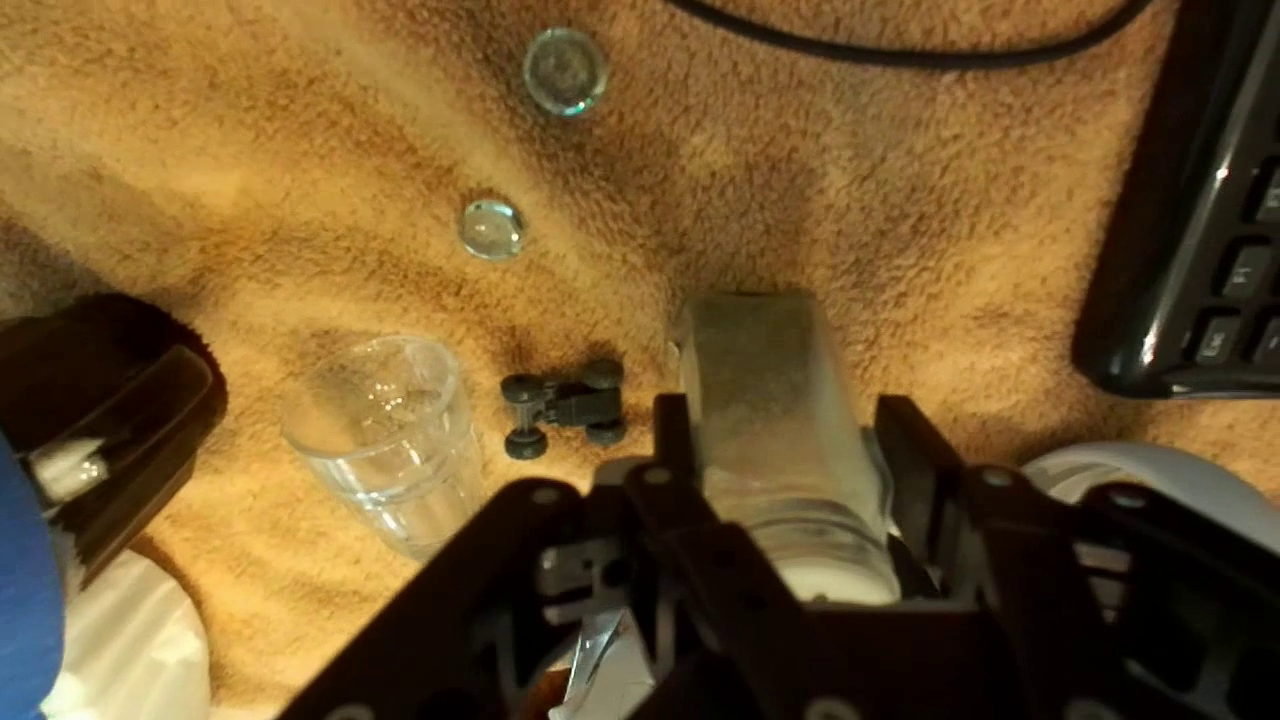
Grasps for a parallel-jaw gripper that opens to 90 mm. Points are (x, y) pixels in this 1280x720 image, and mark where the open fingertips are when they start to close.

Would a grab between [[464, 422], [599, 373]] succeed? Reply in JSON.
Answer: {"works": false, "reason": "finger_hits_object"}

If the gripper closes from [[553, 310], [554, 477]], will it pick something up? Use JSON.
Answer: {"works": true}

